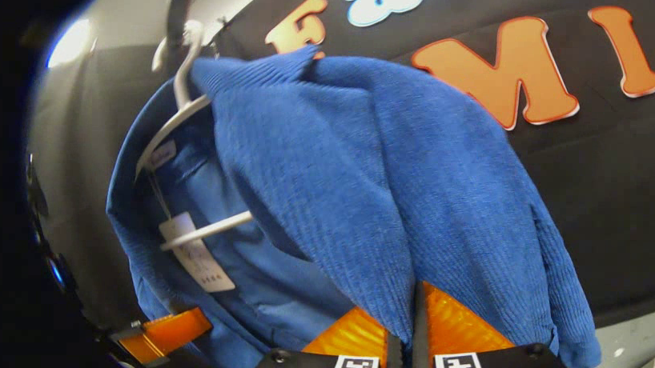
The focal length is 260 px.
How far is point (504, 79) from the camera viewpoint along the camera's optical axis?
473 millimetres

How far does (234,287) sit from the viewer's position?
0.705 ft

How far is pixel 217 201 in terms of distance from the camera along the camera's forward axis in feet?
0.624

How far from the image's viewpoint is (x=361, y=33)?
24.43 inches

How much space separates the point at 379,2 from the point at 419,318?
0.808 meters

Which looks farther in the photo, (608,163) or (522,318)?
(608,163)

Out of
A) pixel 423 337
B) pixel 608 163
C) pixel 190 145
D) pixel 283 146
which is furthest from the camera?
pixel 608 163

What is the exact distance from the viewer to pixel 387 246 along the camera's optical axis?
10.3cm

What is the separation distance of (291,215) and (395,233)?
0.149 ft

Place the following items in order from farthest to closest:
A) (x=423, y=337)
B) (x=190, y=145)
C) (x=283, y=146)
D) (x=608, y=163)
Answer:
(x=608, y=163), (x=190, y=145), (x=283, y=146), (x=423, y=337)

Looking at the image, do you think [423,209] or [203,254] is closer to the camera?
[423,209]

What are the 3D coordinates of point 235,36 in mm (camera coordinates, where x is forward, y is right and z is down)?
(864, -442, -667)

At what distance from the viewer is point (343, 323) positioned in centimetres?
9.6

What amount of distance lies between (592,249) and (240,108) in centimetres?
98.6

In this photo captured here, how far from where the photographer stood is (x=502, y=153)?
0.384 feet

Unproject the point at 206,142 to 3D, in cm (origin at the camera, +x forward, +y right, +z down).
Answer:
(18.7, -9.8, -3.4)

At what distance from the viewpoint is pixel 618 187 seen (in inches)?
14.62

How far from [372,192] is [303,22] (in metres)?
0.847

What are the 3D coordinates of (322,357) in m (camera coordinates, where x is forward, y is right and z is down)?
(0.069, -0.007, 0.065)

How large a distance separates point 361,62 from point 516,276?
16.1cm

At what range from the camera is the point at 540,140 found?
1.571 feet

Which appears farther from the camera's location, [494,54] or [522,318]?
[494,54]

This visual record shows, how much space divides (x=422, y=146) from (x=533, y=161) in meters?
0.617
